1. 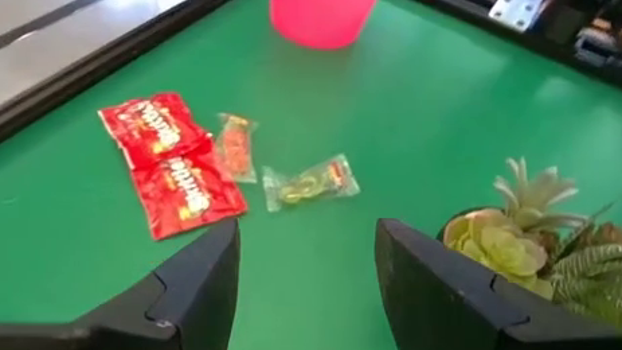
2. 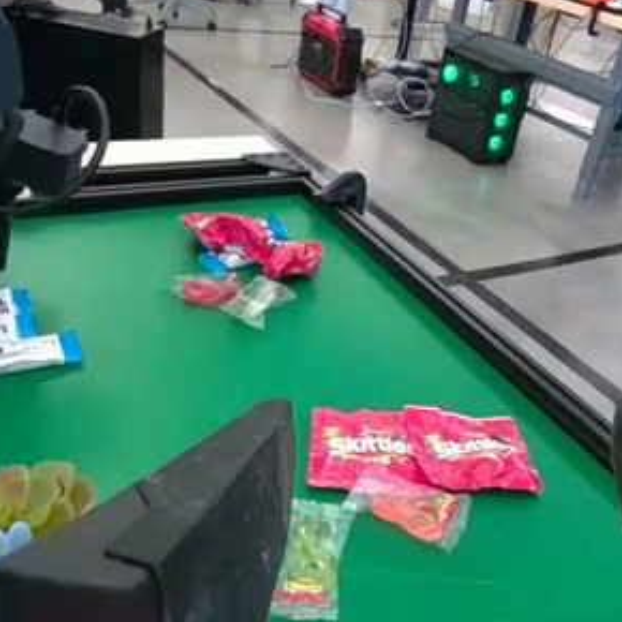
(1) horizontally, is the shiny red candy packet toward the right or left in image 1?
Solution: left
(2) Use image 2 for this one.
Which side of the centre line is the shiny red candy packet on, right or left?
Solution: right
